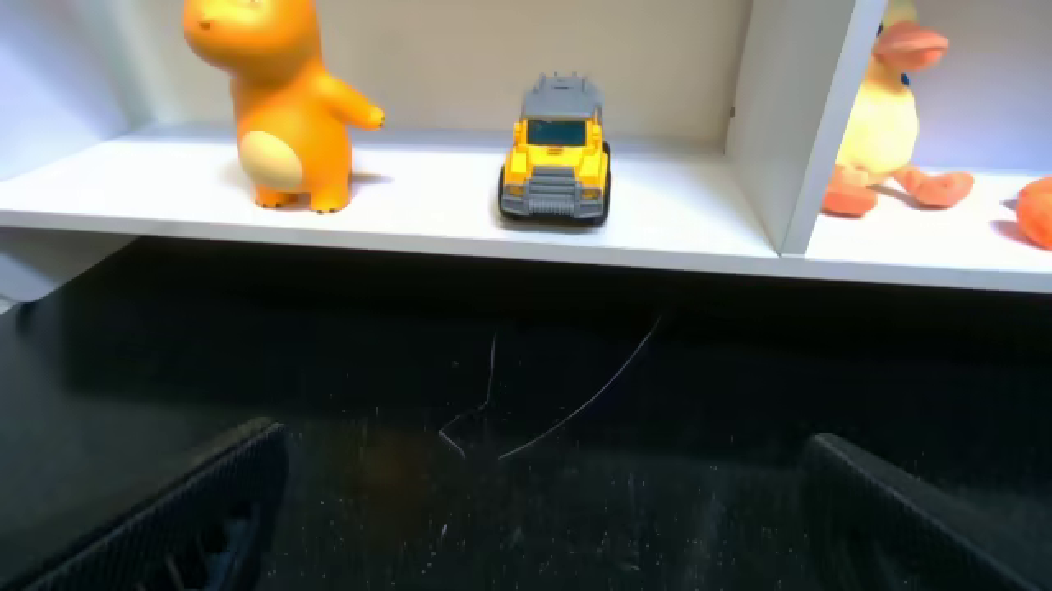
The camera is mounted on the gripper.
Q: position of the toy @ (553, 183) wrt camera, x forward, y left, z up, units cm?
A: [28.6, -2.1, 6.1]
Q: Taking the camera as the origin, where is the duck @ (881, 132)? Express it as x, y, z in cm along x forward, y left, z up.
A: [31.4, -21.9, 9.8]
